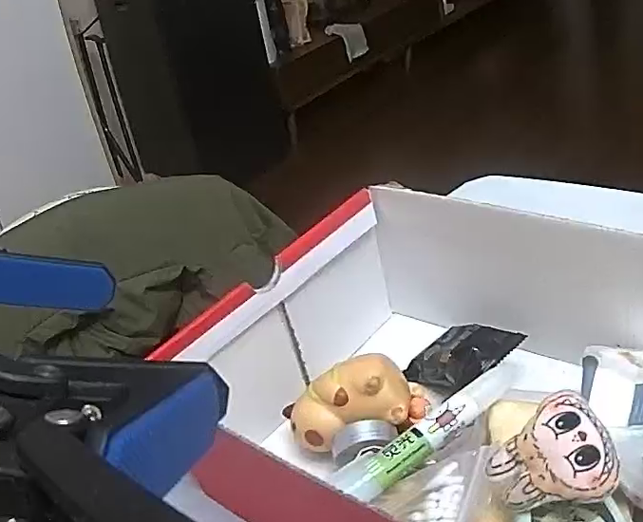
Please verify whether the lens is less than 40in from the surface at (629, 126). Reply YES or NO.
NO
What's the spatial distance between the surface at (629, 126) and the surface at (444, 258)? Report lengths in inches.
82.6
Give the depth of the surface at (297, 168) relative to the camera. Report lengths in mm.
2575
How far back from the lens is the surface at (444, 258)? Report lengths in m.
0.473
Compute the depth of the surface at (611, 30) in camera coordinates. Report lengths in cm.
312.8
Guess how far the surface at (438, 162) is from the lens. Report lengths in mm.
2355
